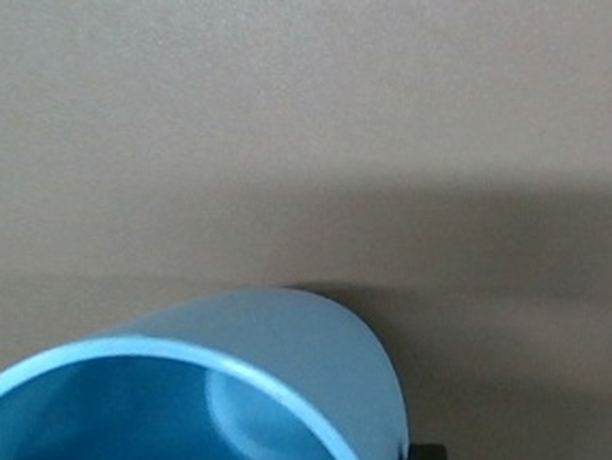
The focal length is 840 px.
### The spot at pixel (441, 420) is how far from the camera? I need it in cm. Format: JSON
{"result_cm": 22.5}

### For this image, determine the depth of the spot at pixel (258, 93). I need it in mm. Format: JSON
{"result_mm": 212}

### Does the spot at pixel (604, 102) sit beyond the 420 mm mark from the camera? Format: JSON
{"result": false}

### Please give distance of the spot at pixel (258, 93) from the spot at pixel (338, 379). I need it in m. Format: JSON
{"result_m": 0.088}

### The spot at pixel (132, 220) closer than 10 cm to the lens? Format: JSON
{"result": false}

